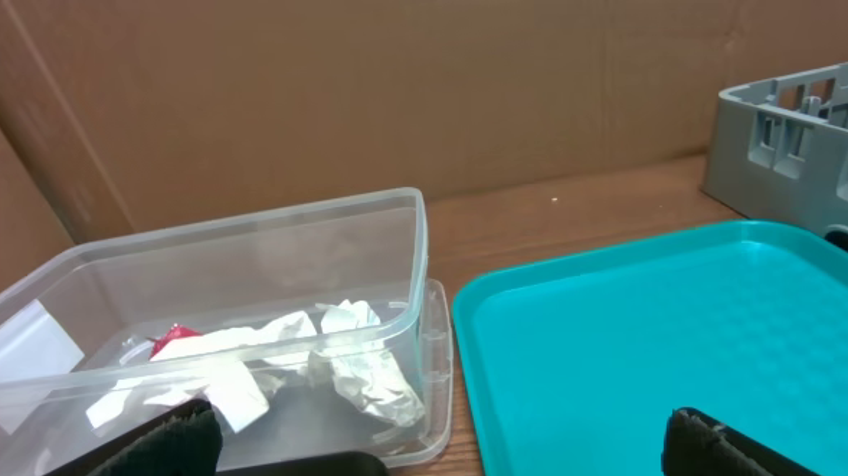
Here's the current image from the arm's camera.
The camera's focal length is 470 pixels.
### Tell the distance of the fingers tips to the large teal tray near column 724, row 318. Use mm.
314 mm, roughly.

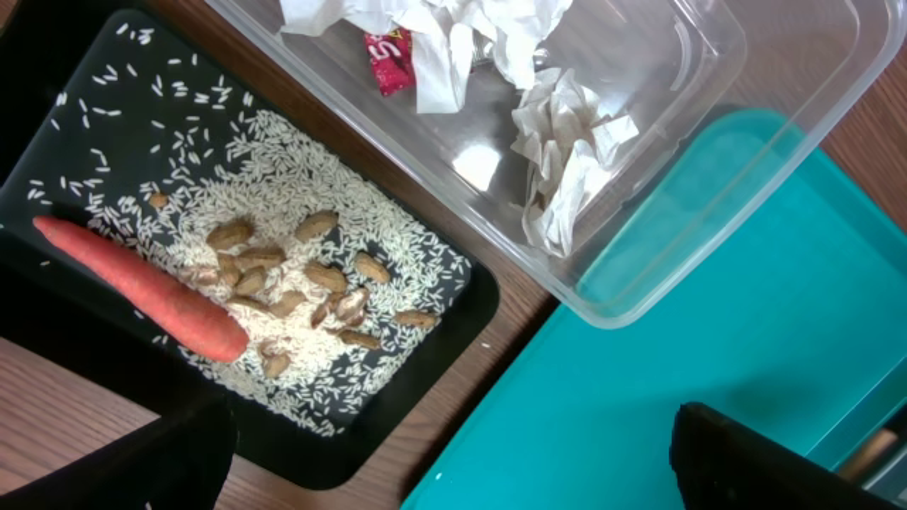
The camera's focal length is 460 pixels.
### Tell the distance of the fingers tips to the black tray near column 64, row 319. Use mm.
290 mm, roughly.

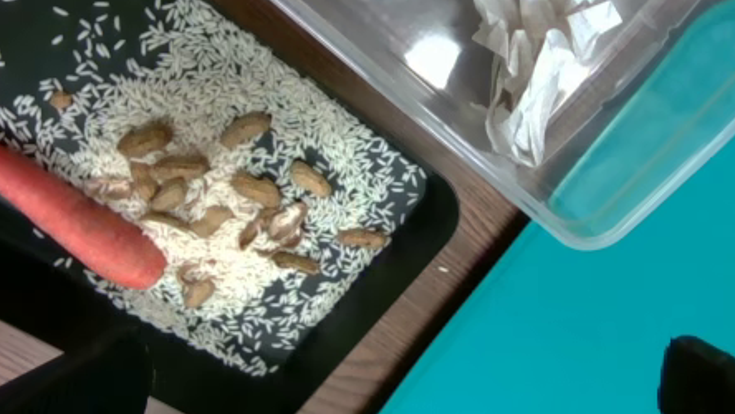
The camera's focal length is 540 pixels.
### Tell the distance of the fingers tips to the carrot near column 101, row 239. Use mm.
231 mm, roughly.

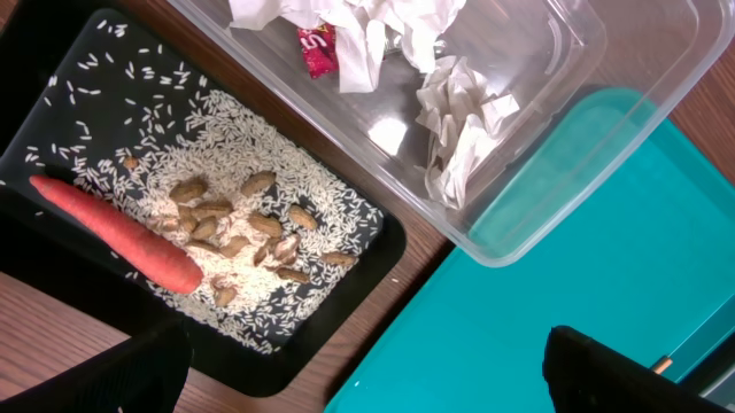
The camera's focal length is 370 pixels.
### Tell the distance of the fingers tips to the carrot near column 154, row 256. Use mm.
232 mm, roughly.

